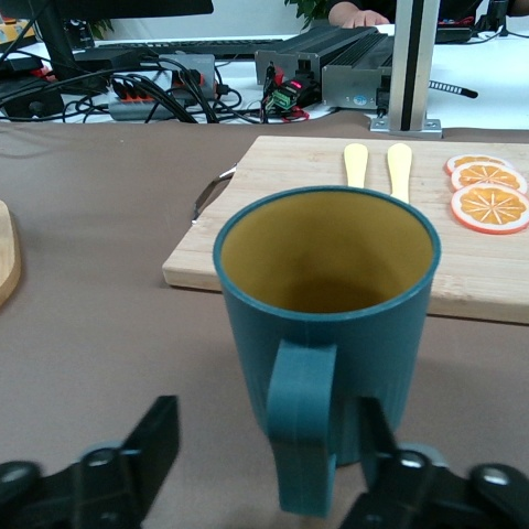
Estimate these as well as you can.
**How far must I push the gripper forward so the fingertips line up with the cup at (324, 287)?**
2.1 inches

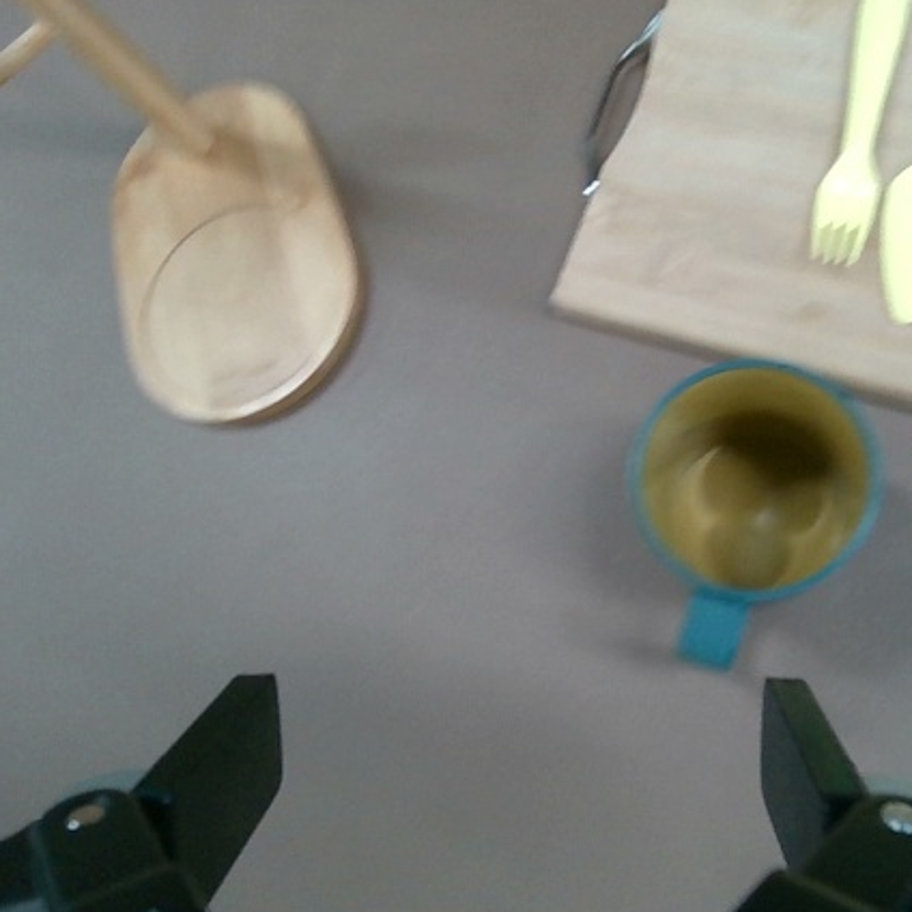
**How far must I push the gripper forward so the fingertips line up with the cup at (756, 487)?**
7.7 inches

